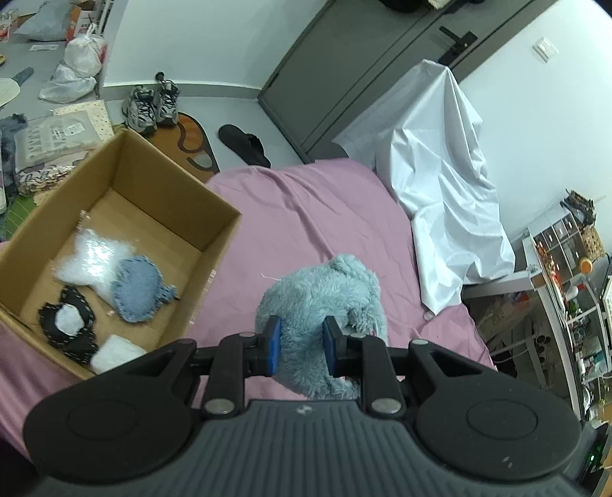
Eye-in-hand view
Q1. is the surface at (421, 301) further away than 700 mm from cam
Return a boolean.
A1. False

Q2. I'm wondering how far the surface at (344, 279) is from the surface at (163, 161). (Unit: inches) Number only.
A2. 7.9

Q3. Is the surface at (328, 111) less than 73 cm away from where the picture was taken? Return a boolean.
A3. False

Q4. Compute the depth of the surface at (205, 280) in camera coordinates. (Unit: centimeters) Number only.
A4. 22.3

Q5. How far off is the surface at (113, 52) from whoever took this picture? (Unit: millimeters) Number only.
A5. 690

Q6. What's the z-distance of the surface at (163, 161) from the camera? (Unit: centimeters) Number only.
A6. 23.7

